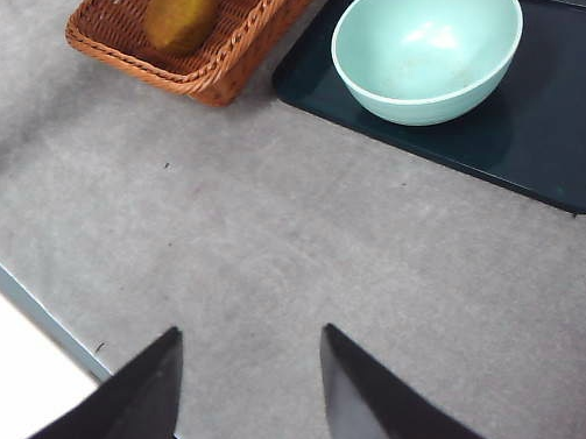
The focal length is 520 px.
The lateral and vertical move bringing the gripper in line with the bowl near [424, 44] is 0.13m to the right and 0.05m up.
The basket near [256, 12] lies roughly 0.34m from the fingertips.
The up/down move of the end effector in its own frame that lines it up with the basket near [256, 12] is 0.07m up.
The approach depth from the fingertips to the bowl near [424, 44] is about 0.32m.
